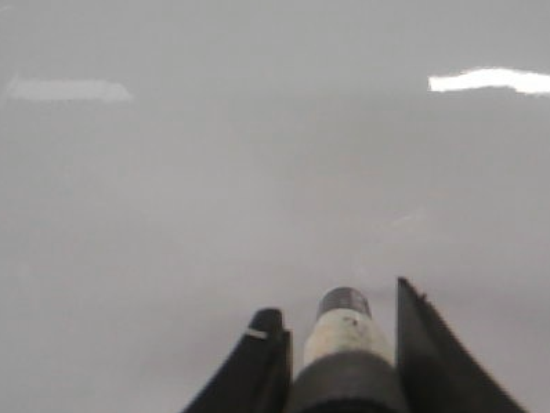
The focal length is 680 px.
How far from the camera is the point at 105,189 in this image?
0.248 meters

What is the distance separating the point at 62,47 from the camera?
24.7 centimetres

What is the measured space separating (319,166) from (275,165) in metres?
0.015

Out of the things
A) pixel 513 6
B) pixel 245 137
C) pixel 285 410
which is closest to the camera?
pixel 285 410

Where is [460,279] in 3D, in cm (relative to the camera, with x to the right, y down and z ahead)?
(6.1, 2.4, 22.0)

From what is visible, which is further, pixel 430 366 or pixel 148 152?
pixel 148 152

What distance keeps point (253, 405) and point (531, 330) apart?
0.514 feet

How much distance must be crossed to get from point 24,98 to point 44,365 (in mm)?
96

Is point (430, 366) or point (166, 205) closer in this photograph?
point (430, 366)

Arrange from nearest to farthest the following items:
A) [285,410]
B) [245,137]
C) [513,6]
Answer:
[285,410]
[513,6]
[245,137]

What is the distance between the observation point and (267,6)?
0.749ft

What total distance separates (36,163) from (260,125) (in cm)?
8.3

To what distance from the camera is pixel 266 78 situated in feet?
0.756

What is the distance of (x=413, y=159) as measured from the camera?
22.1 centimetres

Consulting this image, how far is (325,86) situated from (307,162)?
1.03 inches

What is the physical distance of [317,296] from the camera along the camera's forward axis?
0.233 m

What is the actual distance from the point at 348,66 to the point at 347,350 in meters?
0.140

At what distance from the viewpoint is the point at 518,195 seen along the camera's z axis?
8.39 inches

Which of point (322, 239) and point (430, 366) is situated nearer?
point (430, 366)

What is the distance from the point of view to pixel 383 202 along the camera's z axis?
224 millimetres

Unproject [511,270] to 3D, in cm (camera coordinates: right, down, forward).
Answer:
(7.6, 2.1, 21.5)

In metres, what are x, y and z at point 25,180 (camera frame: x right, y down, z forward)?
(-0.089, -0.010, 0.255)

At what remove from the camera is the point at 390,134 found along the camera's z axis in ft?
0.728
